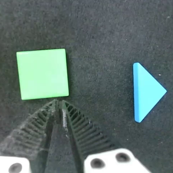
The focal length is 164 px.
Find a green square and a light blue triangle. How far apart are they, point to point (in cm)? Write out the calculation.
Green square: at (42, 73), depth ≈ 12.3 cm
Light blue triangle: at (147, 91), depth ≈ 13.1 cm
Offset in the image plane ≈ 8.3 cm
Depth offset = 13.1 - 12.3 = 0.8 cm
Straight-line distance = √(offset in the image plane² + depth offset²) = √(8.3² + 0.8²) = 8.3 cm
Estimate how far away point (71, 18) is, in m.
0.129
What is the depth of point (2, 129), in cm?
13.3
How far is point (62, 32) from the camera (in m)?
0.129
